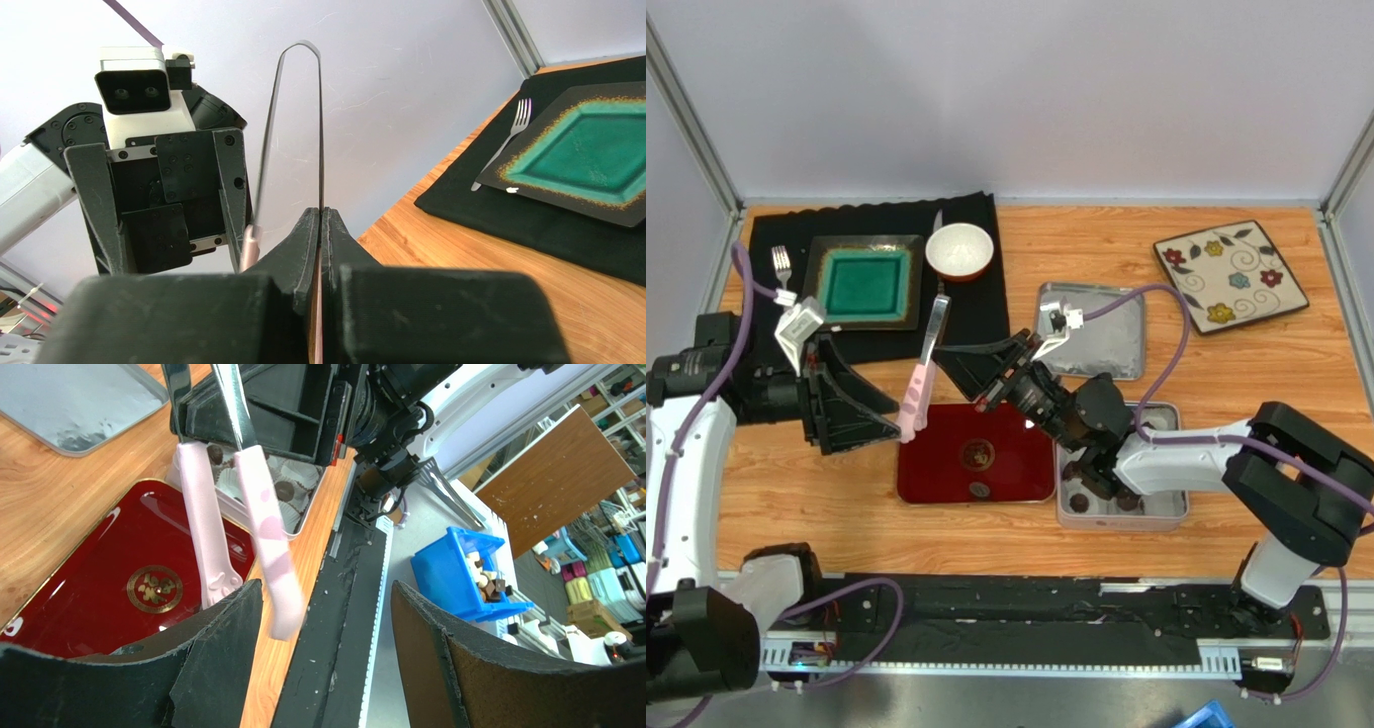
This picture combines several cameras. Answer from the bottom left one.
[request] Would a 800 mm advance of the TCP along its approach vector fall short of the chocolate located at (285,491)? Format: JSON
[reply] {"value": false}
[request] I need to line up with the chocolate located at (285,491). How far sideways (mm)? Roughly is fine. Format: JSON Use signs: + is right.
[reply] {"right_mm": -67}
